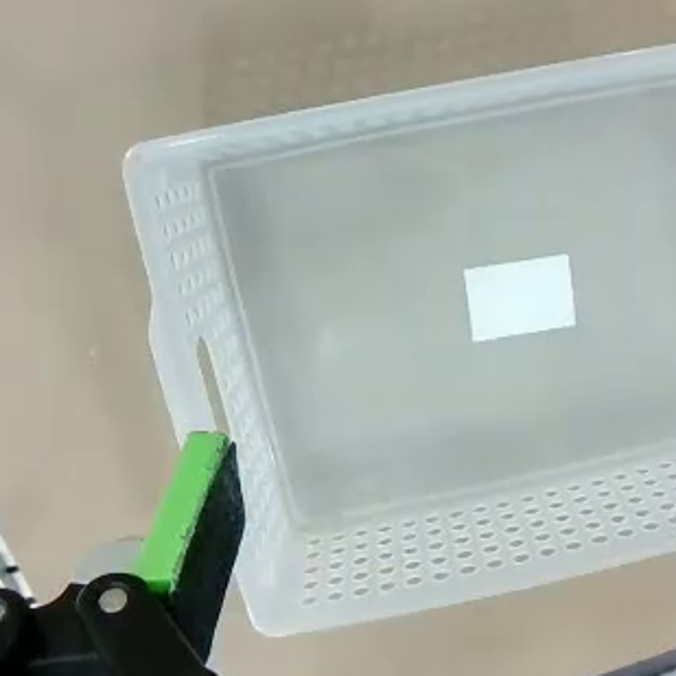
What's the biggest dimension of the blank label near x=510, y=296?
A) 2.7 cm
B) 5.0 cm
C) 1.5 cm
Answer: B
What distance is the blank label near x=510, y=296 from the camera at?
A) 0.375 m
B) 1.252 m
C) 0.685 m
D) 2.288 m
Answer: A
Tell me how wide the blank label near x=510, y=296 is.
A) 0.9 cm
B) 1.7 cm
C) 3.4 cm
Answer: C
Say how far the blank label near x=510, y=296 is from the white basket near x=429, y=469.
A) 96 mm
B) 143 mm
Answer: A
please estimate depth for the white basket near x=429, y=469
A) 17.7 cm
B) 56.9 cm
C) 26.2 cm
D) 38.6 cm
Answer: D
